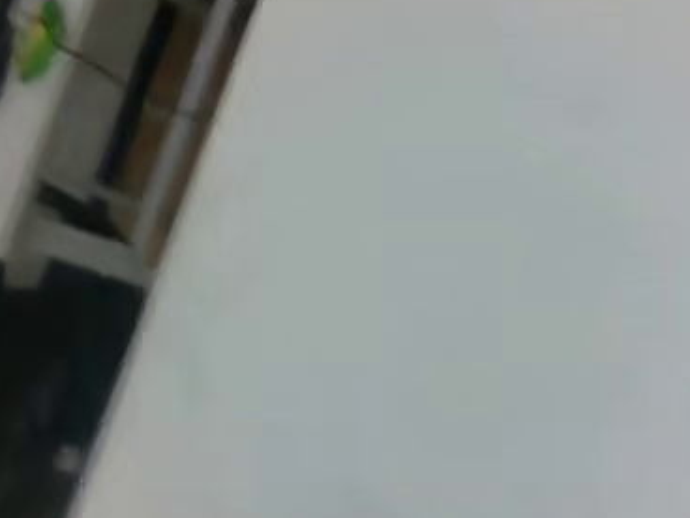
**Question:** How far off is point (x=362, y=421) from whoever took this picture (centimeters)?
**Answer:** The camera is 51.7 centimeters from point (x=362, y=421).

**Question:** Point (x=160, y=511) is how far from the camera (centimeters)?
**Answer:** That's 65.3 centimeters.

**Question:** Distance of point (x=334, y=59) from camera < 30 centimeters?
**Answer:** no

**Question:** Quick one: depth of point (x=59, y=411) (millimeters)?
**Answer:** 1843 millimeters.

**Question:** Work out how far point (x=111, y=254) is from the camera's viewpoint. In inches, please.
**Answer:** The depth is 67.8 inches.

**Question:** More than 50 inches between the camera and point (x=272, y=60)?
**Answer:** no

